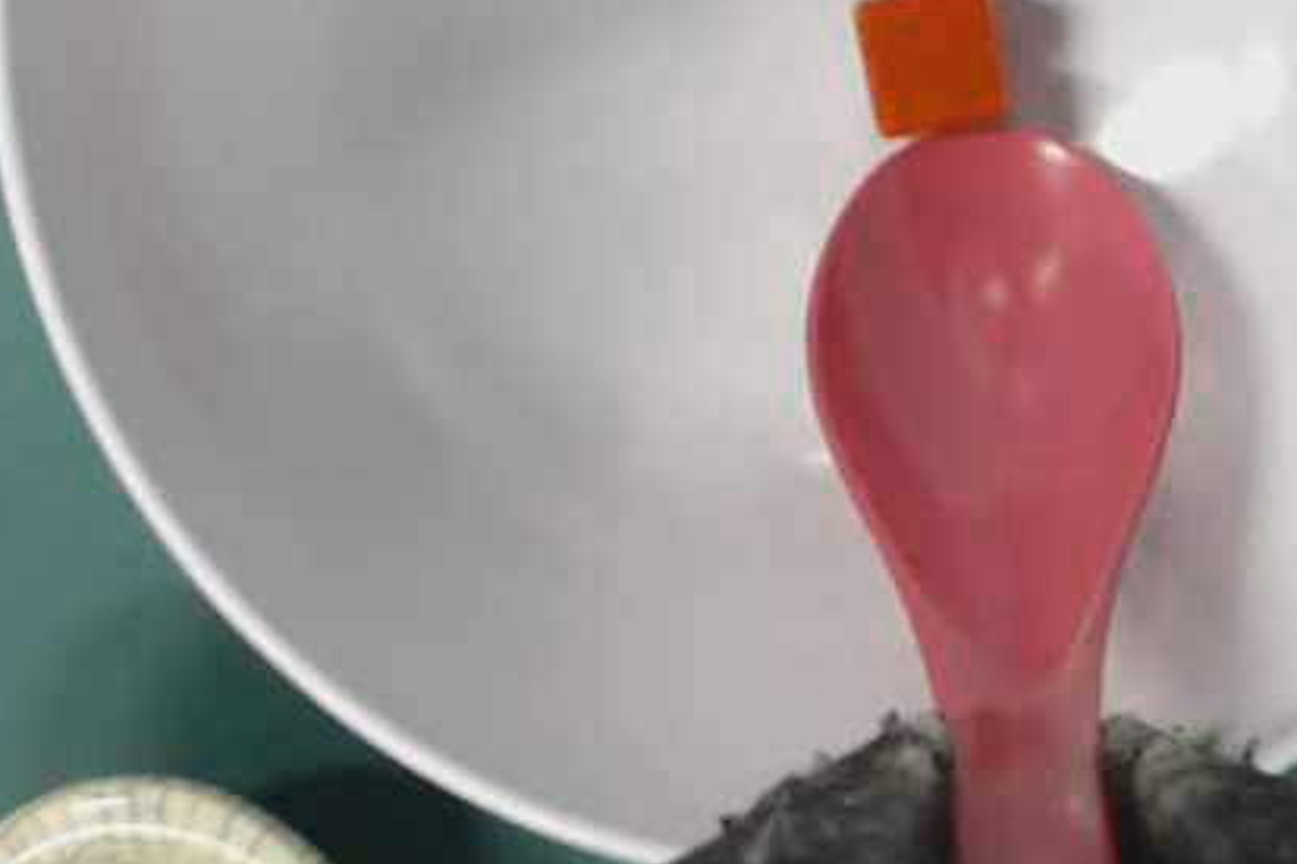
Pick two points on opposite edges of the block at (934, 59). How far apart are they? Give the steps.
Real size ≈ 1.5 cm
Opposite edges: (869, 73), (1005, 46)
Size in the image = √((1005 − 869)² + (73 − 46)²) = 139 px
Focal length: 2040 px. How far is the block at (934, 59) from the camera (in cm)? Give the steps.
Distance from the camera = focal length × real size ÷ size in the image = 2040 × 1.5 ÷ 139 = 22.0 cm
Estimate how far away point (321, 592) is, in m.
0.20
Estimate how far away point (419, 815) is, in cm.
27.1
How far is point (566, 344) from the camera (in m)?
0.23
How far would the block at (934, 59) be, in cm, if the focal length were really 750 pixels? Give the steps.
Distance from the camera = focal length × real size ÷ size in the image = 750 × 1.5 ÷ 139 = 8.1 cm
